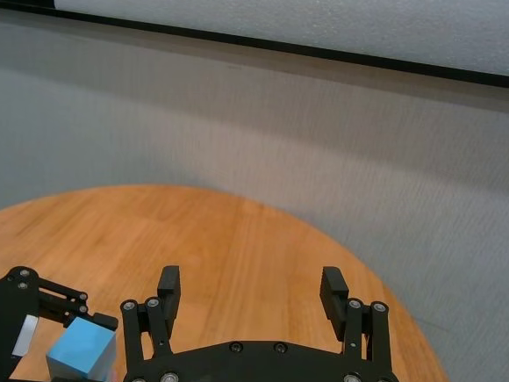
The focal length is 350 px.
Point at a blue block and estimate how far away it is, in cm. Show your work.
Position in the image: (84, 351)
Edges: (53, 347), (115, 350)
Span in pixels = sqrt((115 - 53)**2 + (350 - 347)**2) = 62 px
Actual span ~ 3.8 cm
Depth = focal length * actual span / span in pixels = 350 * 3.8 / 62 = 21.5 cm
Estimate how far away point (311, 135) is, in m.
0.485
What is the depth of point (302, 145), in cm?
49.7
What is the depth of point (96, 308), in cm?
35.2
